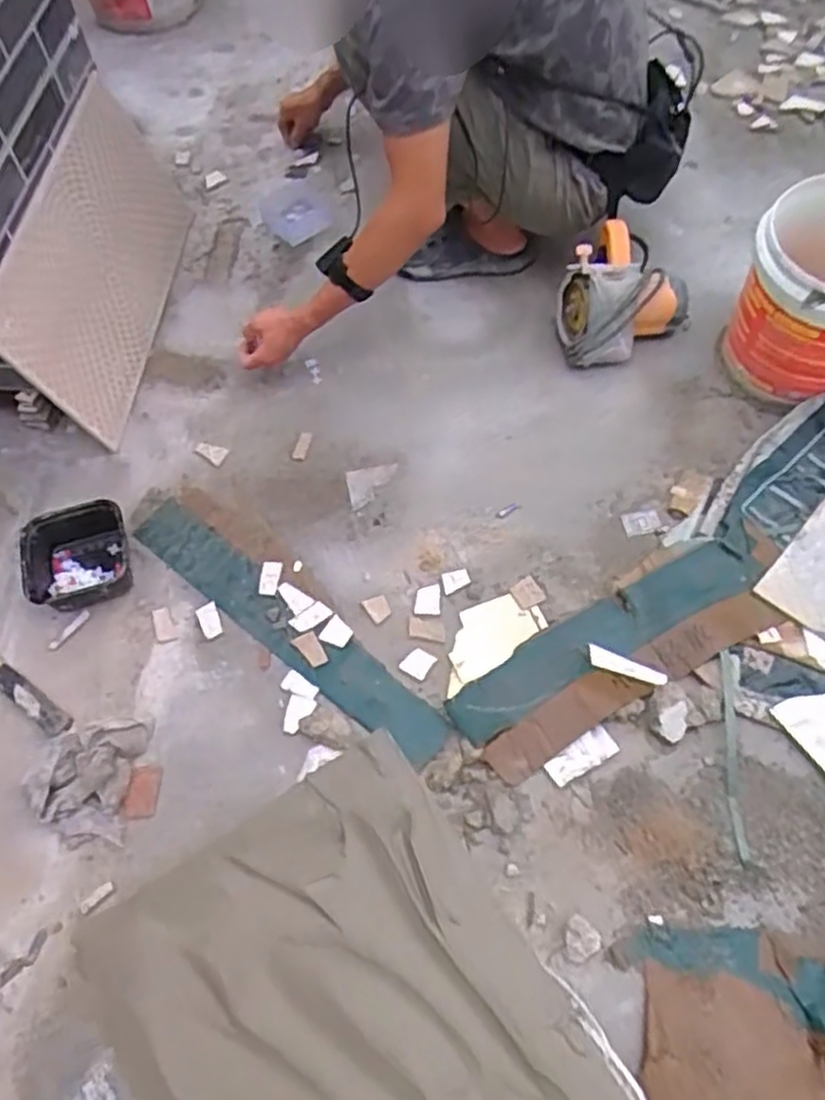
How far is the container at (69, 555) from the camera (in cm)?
118.9
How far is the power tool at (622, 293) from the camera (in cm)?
135.0
